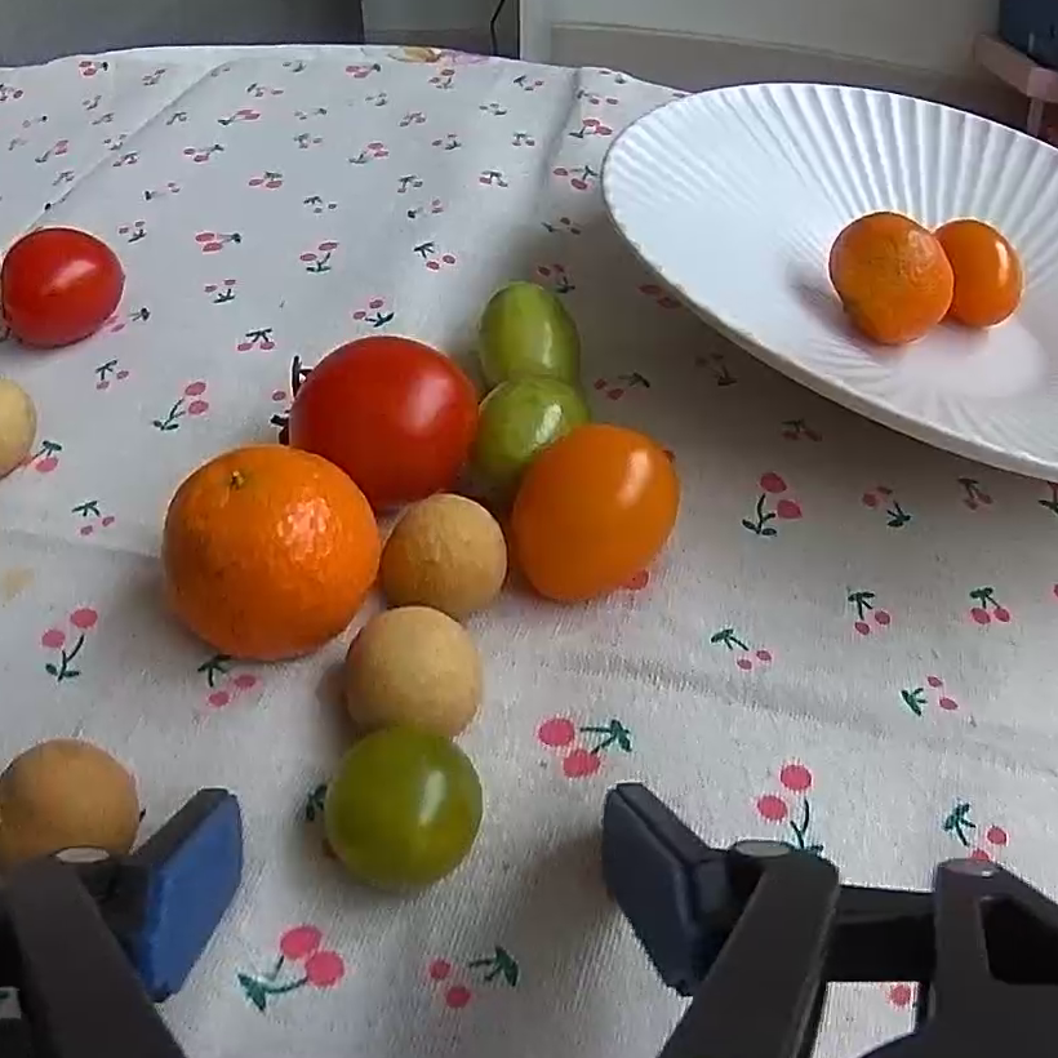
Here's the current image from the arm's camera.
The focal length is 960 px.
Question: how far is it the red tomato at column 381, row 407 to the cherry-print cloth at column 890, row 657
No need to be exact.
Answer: about 119 mm

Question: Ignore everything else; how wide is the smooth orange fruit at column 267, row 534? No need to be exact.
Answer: about 41 mm

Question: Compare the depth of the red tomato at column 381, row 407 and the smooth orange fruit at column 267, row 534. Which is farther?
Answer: the red tomato

